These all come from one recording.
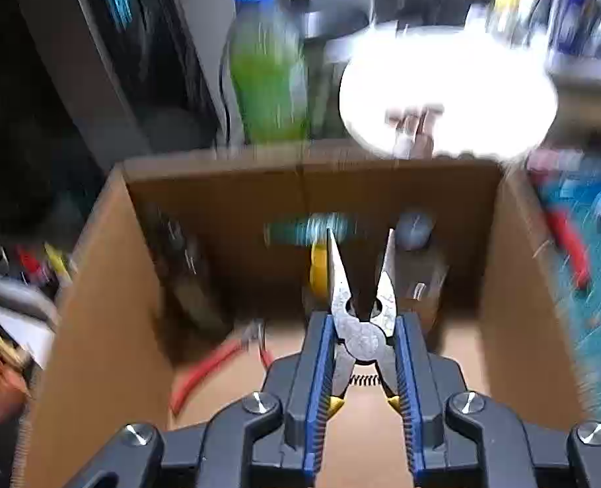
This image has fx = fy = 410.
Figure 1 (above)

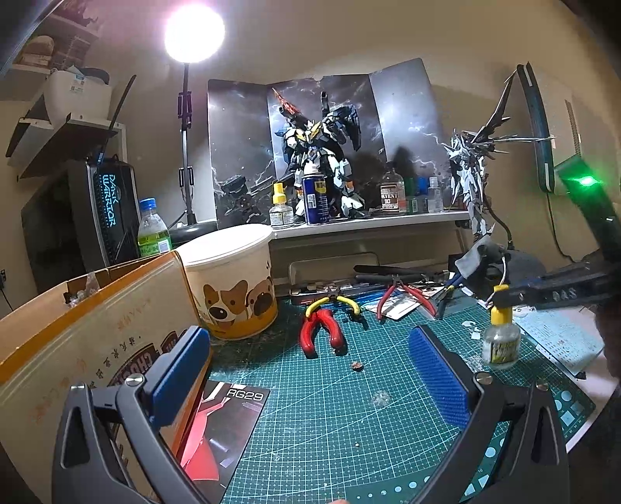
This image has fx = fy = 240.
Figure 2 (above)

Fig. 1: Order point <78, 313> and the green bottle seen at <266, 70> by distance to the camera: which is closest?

point <78, 313>

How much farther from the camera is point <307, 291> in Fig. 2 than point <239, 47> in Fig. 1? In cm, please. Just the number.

19.7

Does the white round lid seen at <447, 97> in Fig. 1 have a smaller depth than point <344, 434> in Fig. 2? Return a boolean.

false

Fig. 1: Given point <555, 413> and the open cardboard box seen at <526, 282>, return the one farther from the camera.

open cardboard box seen at <526, 282>

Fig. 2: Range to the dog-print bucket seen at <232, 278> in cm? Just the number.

30.9

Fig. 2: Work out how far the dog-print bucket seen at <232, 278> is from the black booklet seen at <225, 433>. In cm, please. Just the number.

19.6

